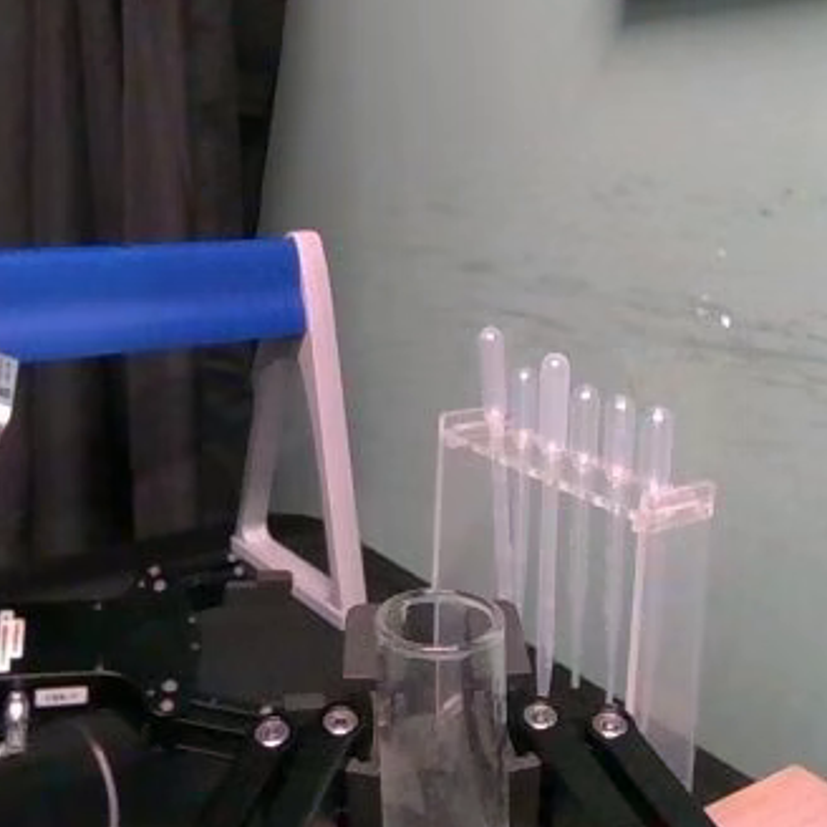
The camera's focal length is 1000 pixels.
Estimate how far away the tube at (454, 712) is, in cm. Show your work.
Actual size: about 1.9 cm
Opposite edges: (374, 712), (505, 712)
Apparent size = 505 - 374 = 131 px
Depth = focal length * actual size / apparent size = 1000 * 1.9 / 131 = 14.5 cm
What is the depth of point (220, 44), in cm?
101.1
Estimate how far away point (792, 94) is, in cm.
78.8
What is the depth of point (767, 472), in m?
0.827
